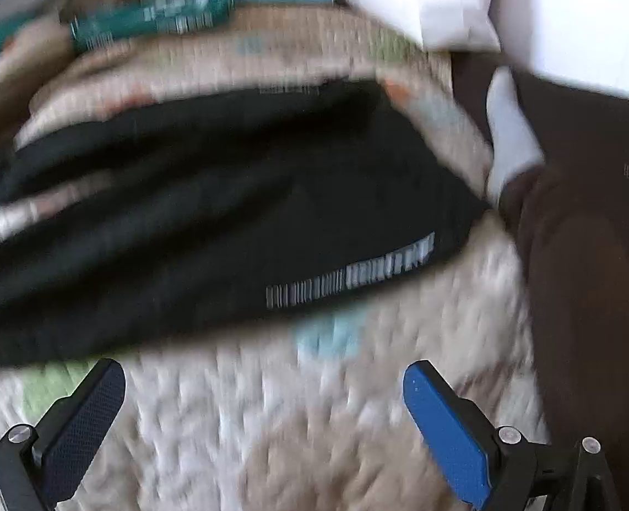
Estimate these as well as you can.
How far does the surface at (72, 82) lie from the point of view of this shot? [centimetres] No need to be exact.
about 45 centimetres
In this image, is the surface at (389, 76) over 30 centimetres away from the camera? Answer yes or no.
yes
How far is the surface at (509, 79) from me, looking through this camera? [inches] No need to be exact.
about 14 inches
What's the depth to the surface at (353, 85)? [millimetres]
about 352 millimetres
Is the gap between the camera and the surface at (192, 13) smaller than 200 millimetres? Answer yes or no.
no
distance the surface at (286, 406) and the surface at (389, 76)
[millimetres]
about 502 millimetres
